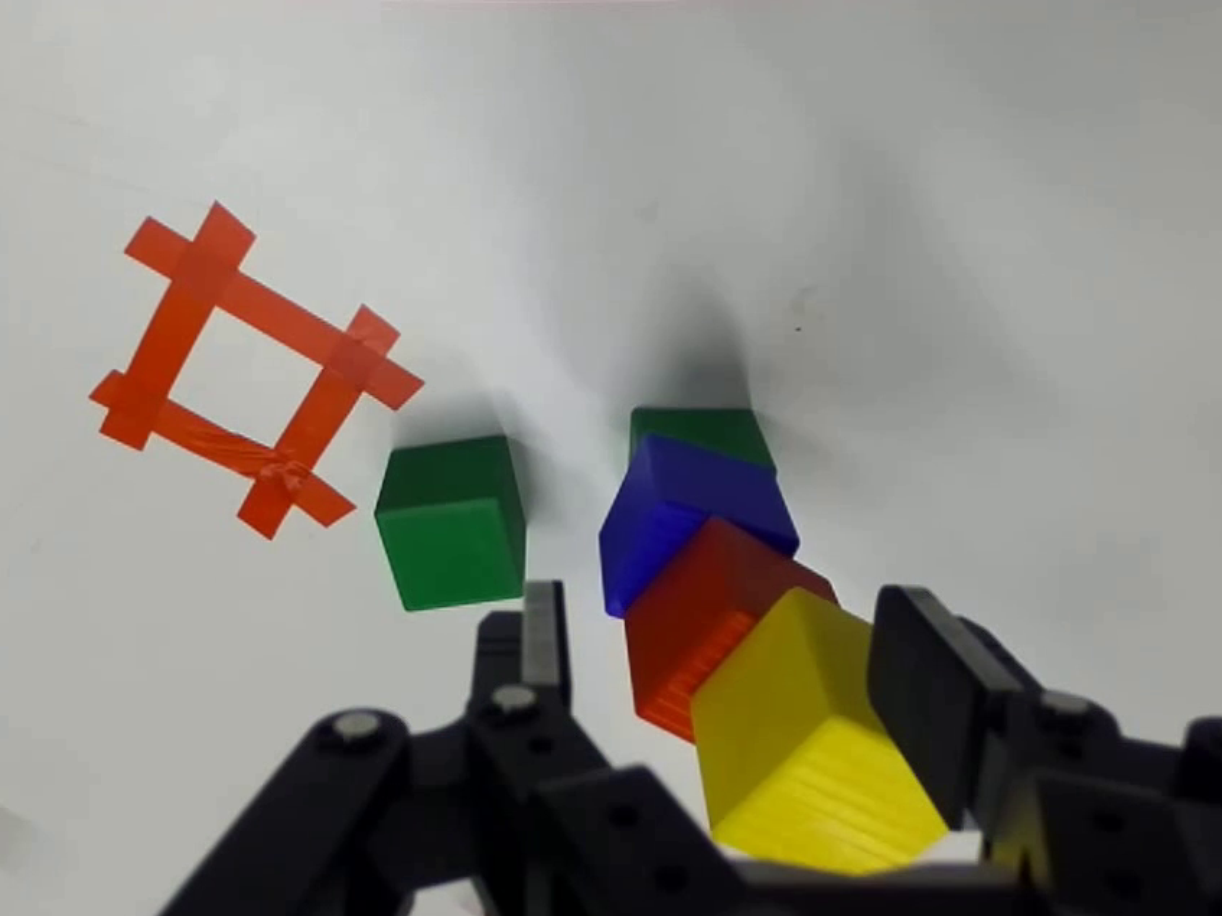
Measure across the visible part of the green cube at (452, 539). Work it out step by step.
True size: about 6.6 cm
Edge pixels: (440, 443), (461, 603)
Size in pixels = sqrt((461 - 440)^2 + (603 - 443)^2) = 161 px
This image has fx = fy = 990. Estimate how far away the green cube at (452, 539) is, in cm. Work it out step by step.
Depth = focal length * true size / size in pixels = 990 * 6.6 / 161 = 40.6 cm
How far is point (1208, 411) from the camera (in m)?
0.397
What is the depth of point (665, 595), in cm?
30.6
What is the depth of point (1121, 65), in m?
0.329
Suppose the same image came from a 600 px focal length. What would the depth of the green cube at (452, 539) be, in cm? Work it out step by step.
Depth = focal length * true size / size in pixels = 600 * 6.6 / 161 = 24.6 cm
